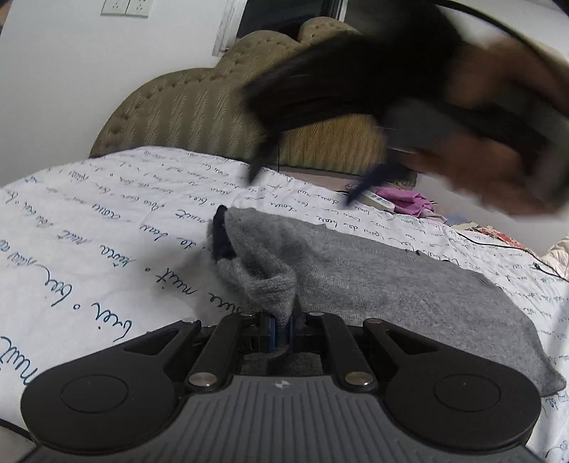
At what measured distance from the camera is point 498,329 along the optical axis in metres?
0.223

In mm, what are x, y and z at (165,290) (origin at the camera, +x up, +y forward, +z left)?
(-39, 184, 86)

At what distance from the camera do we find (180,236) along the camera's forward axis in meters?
0.267

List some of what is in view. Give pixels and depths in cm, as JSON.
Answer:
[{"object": "grey knitted garment", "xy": [373, 285], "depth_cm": 24.9}, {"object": "white script-printed bedsheet", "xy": [107, 228], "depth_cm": 23.5}]

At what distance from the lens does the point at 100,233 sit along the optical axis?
0.731 ft

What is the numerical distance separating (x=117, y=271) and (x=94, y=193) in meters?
0.191

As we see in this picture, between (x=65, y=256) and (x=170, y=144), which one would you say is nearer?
(x=65, y=256)

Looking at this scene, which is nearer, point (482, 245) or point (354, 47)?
point (354, 47)

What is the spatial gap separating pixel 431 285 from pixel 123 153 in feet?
2.065

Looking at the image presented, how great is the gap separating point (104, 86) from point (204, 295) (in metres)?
0.815

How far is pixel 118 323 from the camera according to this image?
140 mm

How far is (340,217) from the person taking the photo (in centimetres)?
46.4

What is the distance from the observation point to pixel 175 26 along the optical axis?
2.071 ft

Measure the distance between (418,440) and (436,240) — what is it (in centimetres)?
55.1

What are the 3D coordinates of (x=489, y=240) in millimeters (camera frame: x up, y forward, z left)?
(-7, 612, -616)

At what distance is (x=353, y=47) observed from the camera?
0.349 ft

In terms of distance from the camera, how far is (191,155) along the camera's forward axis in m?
0.611

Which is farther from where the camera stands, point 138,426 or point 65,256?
point 65,256
